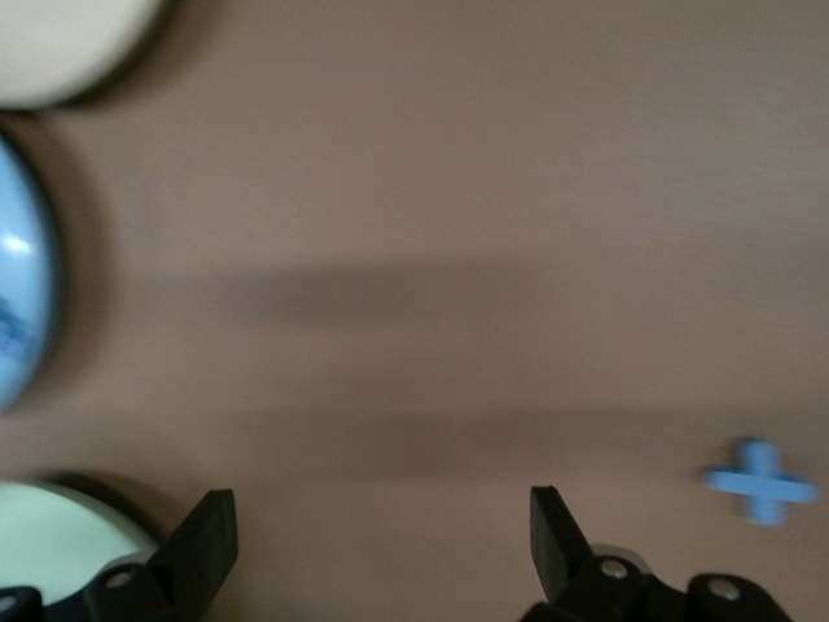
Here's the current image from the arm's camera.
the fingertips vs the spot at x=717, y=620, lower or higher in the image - higher
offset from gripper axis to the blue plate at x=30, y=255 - left 20 cm / up 8 cm
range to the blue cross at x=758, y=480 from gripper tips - 17 cm
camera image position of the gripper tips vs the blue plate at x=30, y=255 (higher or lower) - lower
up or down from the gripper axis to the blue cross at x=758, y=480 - down
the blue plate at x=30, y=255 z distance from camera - 28 cm
